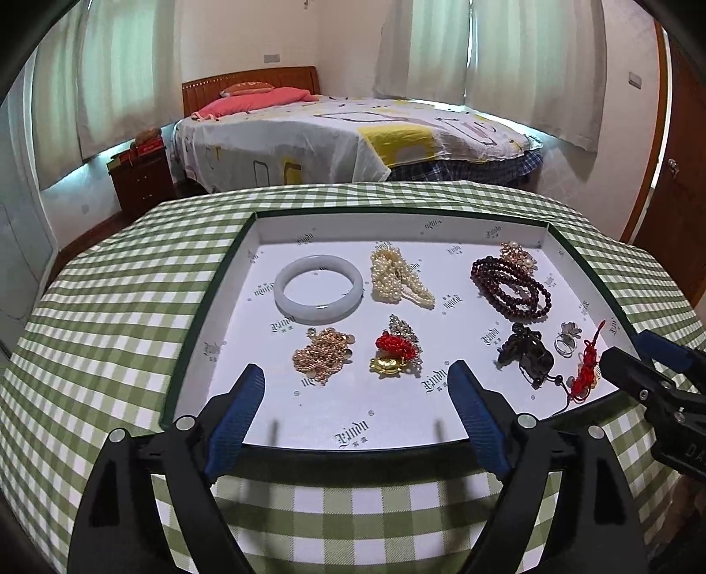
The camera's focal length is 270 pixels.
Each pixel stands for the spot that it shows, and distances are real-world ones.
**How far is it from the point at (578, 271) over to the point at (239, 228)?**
Best guess: 384 mm.

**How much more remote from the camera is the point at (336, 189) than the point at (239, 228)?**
87 mm more distance.

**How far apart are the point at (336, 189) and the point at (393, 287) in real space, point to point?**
I get 242 mm.

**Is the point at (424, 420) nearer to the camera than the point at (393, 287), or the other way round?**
It's the point at (424, 420).

